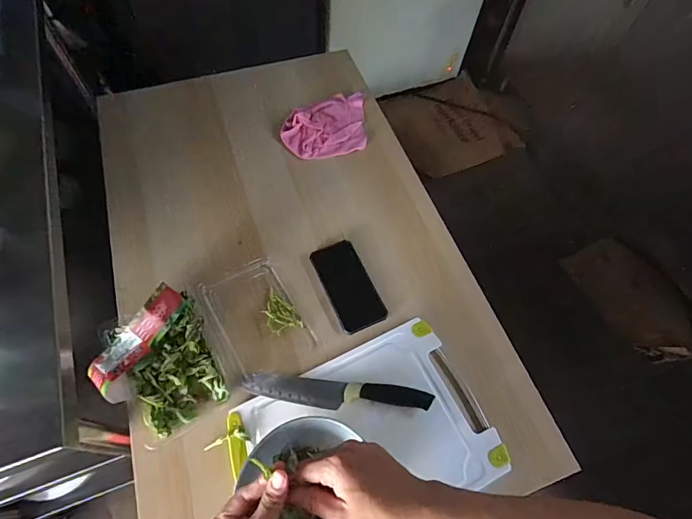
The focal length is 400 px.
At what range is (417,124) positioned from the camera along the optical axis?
6.675 ft

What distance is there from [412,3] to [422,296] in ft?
5.354

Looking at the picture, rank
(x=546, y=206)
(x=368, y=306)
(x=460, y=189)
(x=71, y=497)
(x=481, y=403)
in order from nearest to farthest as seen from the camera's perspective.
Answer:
(x=481, y=403), (x=368, y=306), (x=71, y=497), (x=546, y=206), (x=460, y=189)

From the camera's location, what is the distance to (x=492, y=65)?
1983 mm

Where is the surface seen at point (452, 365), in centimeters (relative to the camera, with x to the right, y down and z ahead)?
(17.0, 16.9, 63.8)

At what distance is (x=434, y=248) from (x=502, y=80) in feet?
5.251

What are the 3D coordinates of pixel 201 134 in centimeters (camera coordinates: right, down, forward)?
(-31.2, -26.9, 86.4)

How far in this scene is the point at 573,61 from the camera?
1.603 m

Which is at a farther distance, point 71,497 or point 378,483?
point 71,497

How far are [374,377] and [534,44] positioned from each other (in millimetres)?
1780

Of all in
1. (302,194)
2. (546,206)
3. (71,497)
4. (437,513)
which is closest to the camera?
(437,513)

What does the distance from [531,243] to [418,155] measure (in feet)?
2.387

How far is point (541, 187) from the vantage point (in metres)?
1.717

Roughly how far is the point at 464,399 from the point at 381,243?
299mm

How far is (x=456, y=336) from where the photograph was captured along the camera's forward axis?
0.653m

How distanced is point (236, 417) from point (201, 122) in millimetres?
630

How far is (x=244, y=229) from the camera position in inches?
29.67

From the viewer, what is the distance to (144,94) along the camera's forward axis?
0.897 m

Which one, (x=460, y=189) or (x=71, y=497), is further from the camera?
(x=460, y=189)

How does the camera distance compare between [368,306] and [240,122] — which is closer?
[368,306]

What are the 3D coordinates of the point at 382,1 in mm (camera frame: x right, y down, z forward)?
(167, -1187, 1844)

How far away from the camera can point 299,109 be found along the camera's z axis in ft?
2.872

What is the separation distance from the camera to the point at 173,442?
0.567 metres
